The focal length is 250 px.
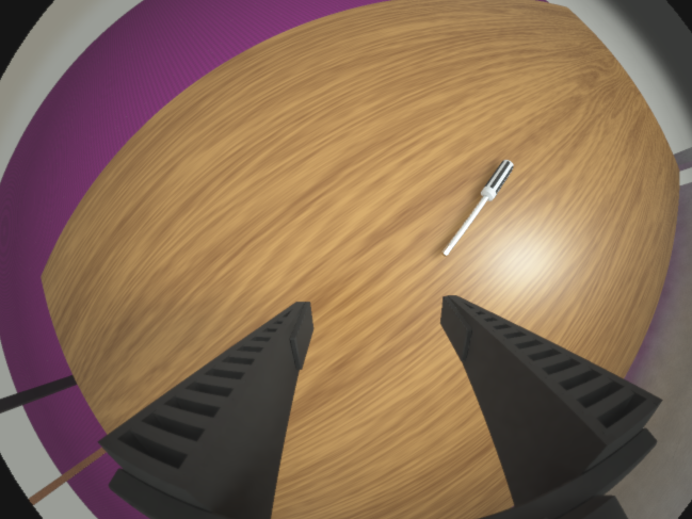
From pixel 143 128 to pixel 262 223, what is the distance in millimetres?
249

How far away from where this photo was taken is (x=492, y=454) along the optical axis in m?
0.208

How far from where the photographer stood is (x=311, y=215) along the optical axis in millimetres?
228

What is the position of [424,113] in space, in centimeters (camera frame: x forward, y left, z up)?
(24.0, -8.6, 16.4)

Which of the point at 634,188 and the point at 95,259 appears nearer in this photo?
the point at 95,259

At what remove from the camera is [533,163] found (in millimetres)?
240

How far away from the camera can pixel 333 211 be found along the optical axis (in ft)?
0.750

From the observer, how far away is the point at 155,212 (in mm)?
226

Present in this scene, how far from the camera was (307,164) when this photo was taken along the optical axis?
0.232m

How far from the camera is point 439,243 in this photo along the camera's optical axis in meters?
0.228

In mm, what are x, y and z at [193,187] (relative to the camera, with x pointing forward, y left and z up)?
(228, 163, 78)

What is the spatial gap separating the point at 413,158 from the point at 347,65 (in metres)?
0.150

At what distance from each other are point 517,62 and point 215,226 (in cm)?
50.6

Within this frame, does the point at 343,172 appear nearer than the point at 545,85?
Yes

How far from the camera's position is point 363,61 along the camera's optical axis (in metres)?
0.246

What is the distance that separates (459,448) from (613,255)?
0.370 metres

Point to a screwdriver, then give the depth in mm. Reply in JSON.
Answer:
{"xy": [485, 196], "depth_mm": 222}

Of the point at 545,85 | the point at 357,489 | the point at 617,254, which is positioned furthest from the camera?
the point at 545,85
